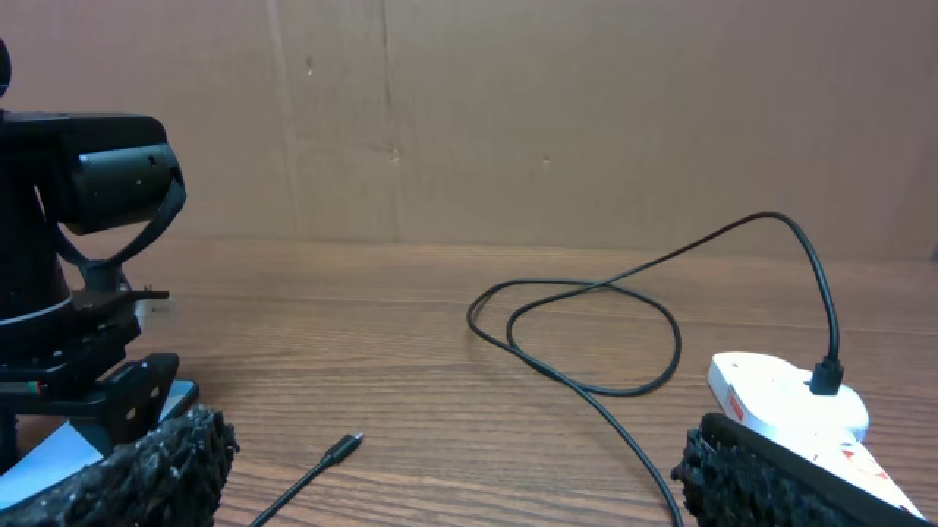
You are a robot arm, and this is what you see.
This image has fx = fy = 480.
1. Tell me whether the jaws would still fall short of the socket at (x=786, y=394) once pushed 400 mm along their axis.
No
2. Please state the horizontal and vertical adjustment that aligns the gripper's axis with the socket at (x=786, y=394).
21.0 cm to the right and 13.7 cm down
